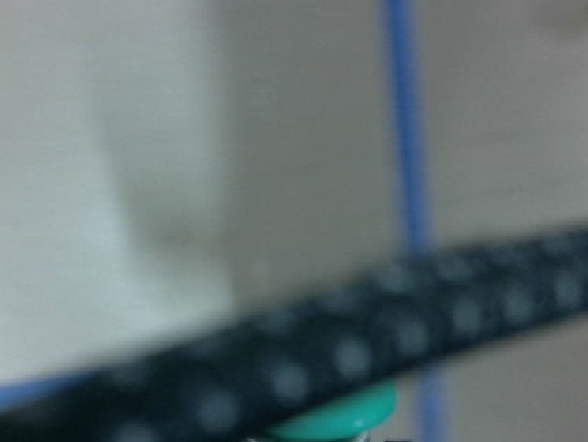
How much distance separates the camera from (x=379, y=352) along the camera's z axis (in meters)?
0.136

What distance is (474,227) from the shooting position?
0.249m

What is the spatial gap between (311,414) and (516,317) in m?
0.058

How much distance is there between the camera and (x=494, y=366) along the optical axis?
25.8cm

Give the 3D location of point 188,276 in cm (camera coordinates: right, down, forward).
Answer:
(-4.0, 2.1, 24.0)

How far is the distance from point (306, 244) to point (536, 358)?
0.105m

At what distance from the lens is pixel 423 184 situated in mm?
244

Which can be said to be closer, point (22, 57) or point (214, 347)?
point (214, 347)

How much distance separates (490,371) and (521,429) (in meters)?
0.029

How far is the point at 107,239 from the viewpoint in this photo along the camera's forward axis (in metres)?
0.235

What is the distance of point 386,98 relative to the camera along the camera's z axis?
0.238 m

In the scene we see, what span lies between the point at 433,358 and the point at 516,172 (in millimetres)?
126

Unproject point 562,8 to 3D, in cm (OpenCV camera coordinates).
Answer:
(9.7, -7.6, 23.8)

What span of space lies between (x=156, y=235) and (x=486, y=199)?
0.415 feet

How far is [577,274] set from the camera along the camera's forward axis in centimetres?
16.1

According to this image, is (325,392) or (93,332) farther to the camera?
(93,332)

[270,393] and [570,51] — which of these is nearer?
[270,393]

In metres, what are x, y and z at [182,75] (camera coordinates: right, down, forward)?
(-0.040, -0.052, 0.228)

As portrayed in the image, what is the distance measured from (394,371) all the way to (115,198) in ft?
0.446

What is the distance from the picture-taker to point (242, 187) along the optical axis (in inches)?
9.33

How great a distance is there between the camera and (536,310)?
154 millimetres
